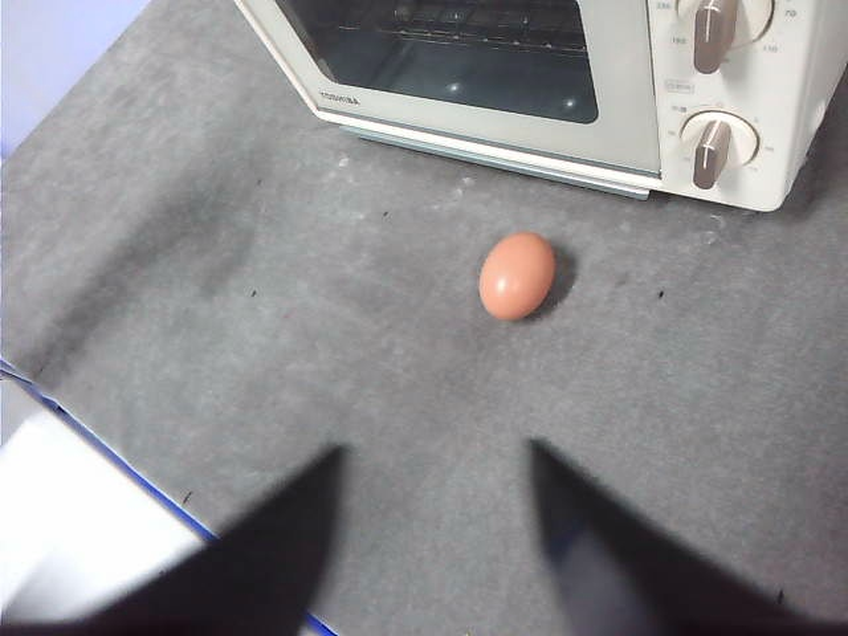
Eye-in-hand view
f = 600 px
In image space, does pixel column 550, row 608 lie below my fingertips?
yes
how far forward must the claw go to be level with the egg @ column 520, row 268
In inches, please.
9.2 inches
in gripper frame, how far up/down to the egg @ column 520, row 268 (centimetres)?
down 2.9 centimetres
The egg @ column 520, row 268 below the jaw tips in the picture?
no
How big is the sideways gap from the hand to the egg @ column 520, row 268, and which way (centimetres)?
right 5.0 centimetres
